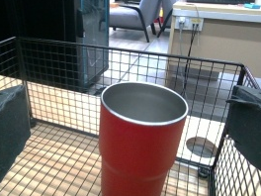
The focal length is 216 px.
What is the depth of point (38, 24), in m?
1.380
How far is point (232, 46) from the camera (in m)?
1.367
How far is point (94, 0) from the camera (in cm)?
173.5
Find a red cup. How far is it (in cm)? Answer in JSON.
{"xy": [141, 143], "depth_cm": 18.1}
